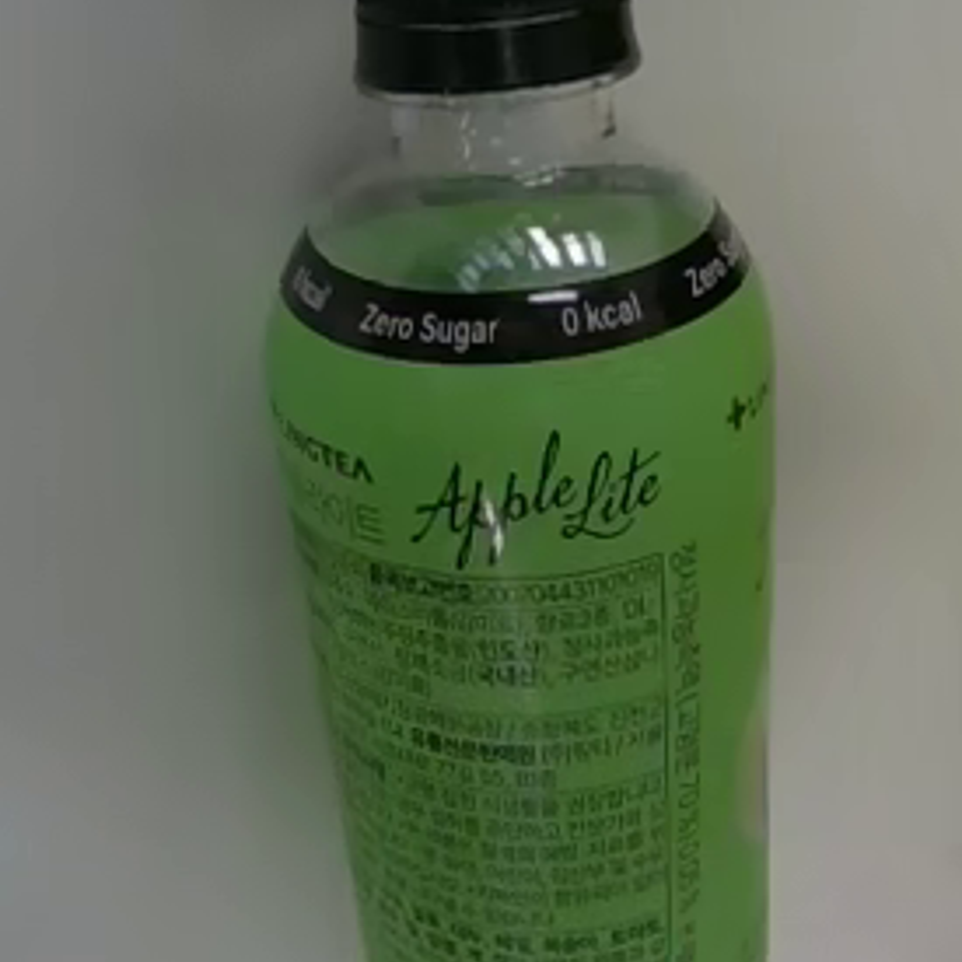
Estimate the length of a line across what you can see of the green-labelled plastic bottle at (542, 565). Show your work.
Physical span ≈ 5.8 cm
Edge pixels: (307, 606), (773, 526)
Span in pixels = √((773 − 307)² + (606 − 526)²) = 473 px
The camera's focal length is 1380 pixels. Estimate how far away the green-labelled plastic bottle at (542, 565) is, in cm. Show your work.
Distance = focal length × physical span / span in pixels = 1380 × 5.8 / 473 = 16.9 cm
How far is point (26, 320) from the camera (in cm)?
17.7
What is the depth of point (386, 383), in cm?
14.6
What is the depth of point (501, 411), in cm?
14.4
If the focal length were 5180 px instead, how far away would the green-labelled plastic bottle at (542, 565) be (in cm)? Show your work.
Distance = focal length × physical span / span in pixels = 5180 × 5.8 / 473 = 63.5 cm
